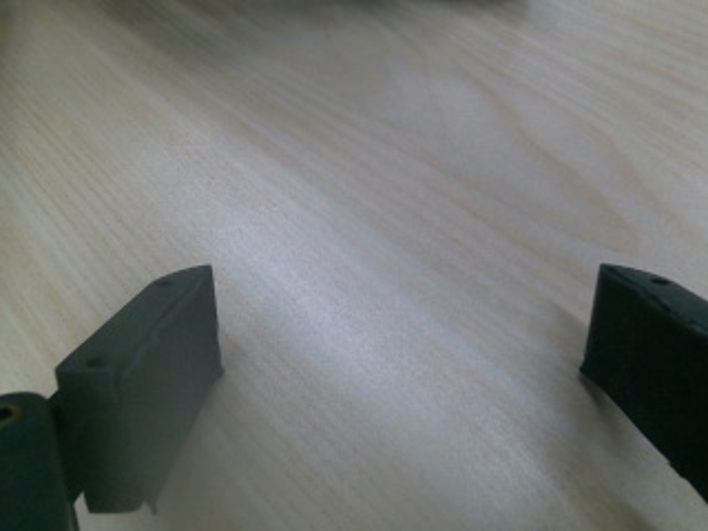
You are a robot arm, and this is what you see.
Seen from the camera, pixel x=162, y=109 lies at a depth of 5.6 in.
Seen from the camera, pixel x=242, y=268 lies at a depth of 4.6 in.
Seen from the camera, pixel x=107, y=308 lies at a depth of 4.4 in.
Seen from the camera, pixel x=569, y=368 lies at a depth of 4.0 in.
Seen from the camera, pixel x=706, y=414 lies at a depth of 2.5 in.
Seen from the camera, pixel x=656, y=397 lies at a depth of 2.9 in.
